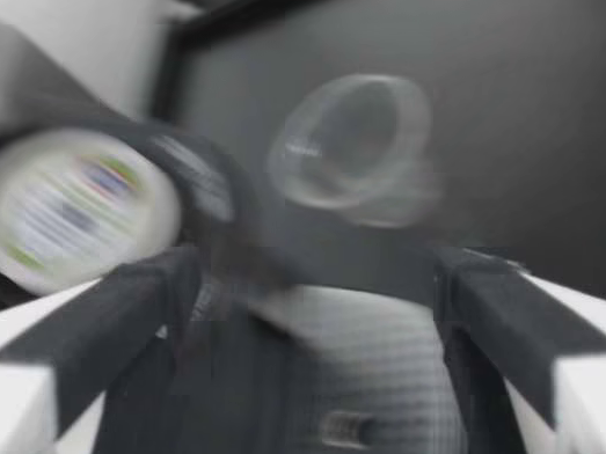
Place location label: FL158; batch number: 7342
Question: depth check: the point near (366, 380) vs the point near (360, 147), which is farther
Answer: The point near (360, 147).

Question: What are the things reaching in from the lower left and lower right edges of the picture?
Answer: gripper fingers

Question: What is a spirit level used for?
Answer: A spirit level is used to check whether a surface is level or upright.

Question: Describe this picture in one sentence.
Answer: A blurry close-up shows two dark gripper fingers over a dark scene with a round white object with coloured print, a clear rounded item and a grey patterned surface.

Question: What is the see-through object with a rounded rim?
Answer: It is a clear, cup-like item, too blurry to name for certain.

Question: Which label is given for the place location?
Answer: The place location label is FL158.

